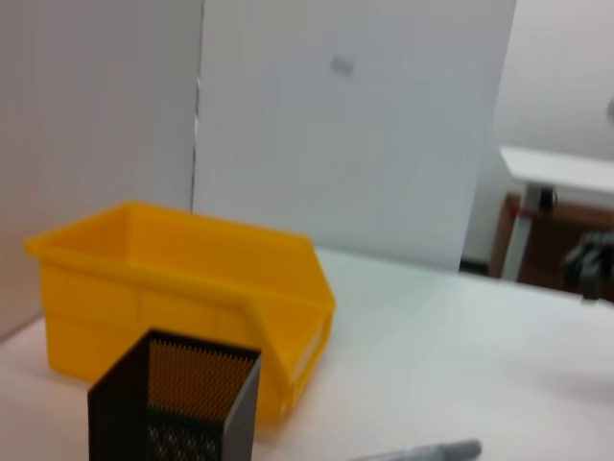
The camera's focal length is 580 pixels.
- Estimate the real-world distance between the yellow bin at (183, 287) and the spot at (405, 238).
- That's roughly 480 mm.
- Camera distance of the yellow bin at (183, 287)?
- About 409 mm.
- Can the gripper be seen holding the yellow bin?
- No, it can't
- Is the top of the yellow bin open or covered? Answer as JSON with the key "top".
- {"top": "open"}
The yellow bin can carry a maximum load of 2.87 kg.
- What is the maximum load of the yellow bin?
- The yellow bin can carry at most 2.87 kg.
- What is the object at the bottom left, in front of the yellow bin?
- A black mesh pen holder
